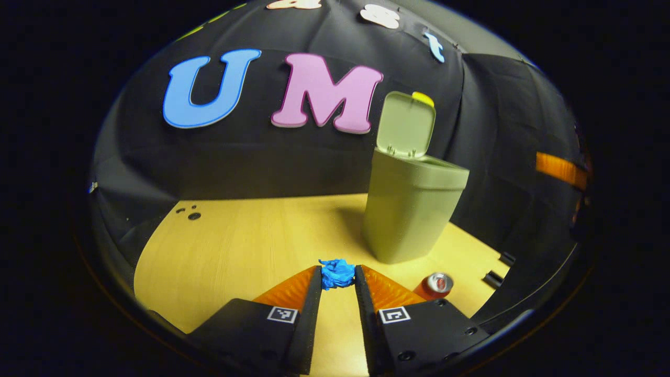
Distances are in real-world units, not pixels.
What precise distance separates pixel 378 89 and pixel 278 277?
2.326 feet

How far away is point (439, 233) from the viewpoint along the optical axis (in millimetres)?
369

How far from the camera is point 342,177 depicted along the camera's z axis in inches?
24.89

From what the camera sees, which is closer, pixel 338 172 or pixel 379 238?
pixel 379 238

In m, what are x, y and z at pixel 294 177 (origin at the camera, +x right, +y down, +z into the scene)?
(-0.151, -0.065, 0.587)

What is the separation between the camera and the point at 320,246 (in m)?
0.418

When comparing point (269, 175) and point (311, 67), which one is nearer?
point (311, 67)

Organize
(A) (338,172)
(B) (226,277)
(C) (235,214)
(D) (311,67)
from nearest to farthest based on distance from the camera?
(B) (226,277)
(D) (311,67)
(C) (235,214)
(A) (338,172)

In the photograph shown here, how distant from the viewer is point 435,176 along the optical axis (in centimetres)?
27.3

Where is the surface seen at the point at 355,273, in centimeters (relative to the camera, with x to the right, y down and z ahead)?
(1.5, 7.6, 12.6)

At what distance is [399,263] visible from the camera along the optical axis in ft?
1.223

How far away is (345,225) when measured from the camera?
1.717 feet

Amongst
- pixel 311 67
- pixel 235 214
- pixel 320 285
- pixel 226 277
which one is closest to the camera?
pixel 320 285

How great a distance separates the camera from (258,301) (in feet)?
0.229

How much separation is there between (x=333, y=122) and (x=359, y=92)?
0.506 feet

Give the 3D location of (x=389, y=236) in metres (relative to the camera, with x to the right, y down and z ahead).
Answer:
(0.117, 0.109, 0.352)

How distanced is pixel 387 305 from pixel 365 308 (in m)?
0.012

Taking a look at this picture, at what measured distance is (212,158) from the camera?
0.423m

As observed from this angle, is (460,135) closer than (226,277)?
No

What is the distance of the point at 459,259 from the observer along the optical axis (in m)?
0.370

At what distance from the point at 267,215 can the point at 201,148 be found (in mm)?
342

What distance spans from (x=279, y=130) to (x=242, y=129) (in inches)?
4.64

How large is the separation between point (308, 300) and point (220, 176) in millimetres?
568
